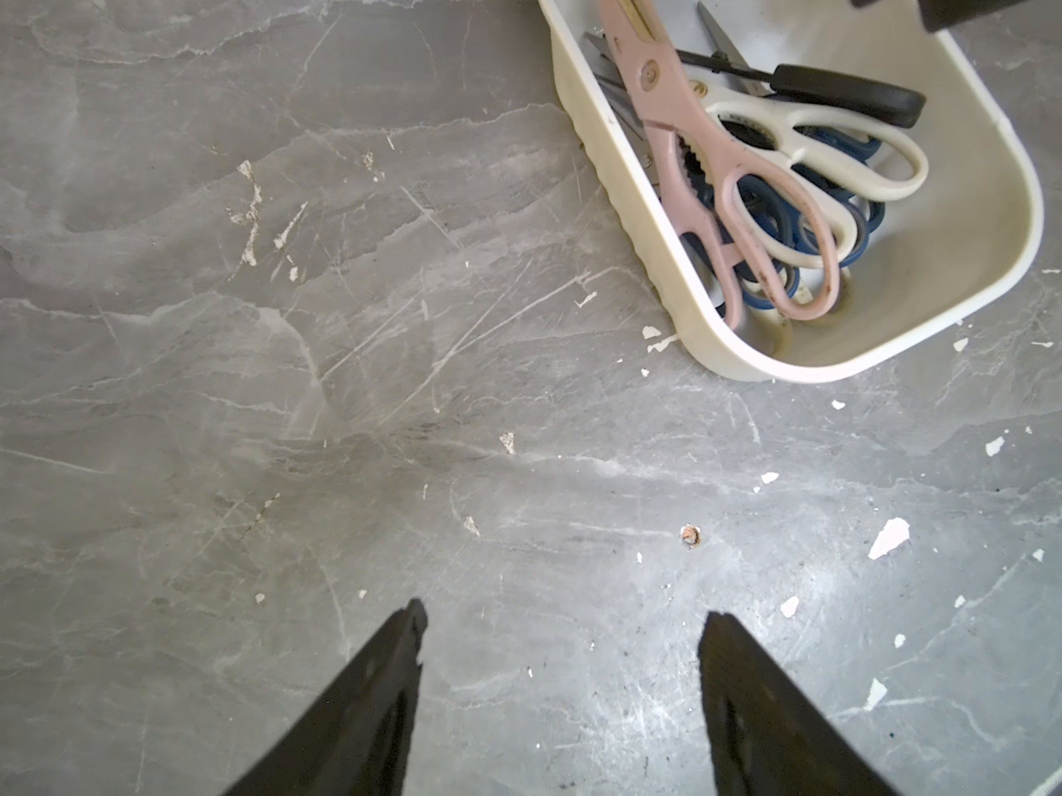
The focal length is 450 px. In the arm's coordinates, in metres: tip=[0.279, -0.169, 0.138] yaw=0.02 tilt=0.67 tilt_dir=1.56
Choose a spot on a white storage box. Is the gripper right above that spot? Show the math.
White storage box: at (952, 253)
Spot straight below the gripper: (548, 549)
Error right in the picture ≈ 0.192 m
Error up in the picture ≈ 0.129 m
Picture right, in the arm's axes = (cos(yaw), sin(yaw)) = (cos(0.02), sin(0.02)) = (1.000, 0.020)
Picture up, in the arm's axes = (-sin(yaw), cos(yaw)) = (-0.020, 1.000)
Move = error right * picture right + error up * picture up = 0.192 * (1.000, 0.020) + 0.129 * (-0.020, 1.000) = (0.189, 0.133) m
Target = tip + move = (0.279, -0.169) + (0.189, 0.133) = (0.468, -0.036) m
Length of the move = sqrt(0.189^2 + 0.133^2) = 0.231 m
Lined up (within 0.02 m)? 0.231 >= 0.02, so no
